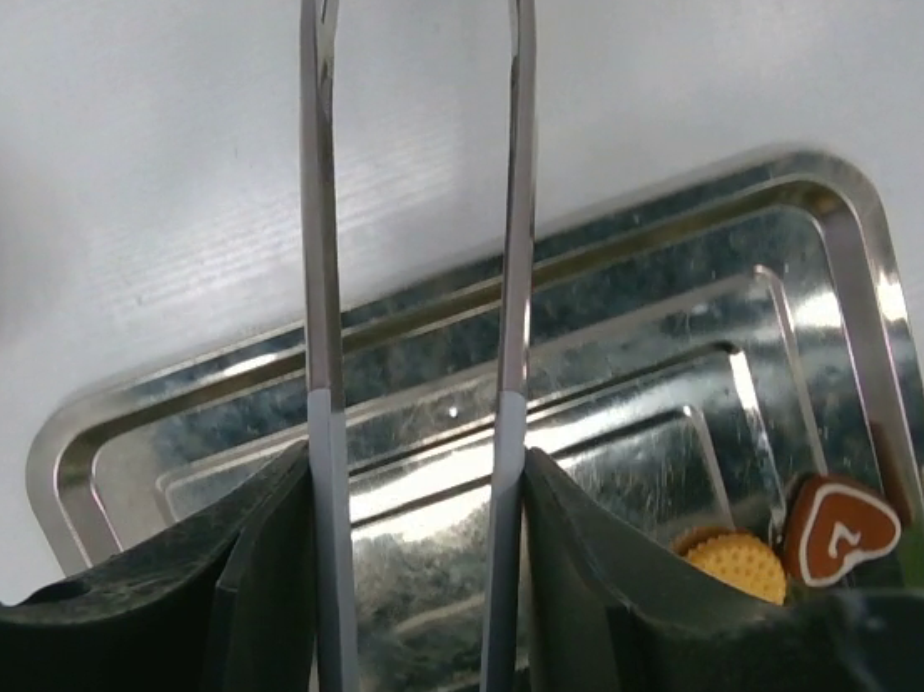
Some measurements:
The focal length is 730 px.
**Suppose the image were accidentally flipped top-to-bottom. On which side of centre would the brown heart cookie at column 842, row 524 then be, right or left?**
Right

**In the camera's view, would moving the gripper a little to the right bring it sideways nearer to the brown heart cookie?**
Yes

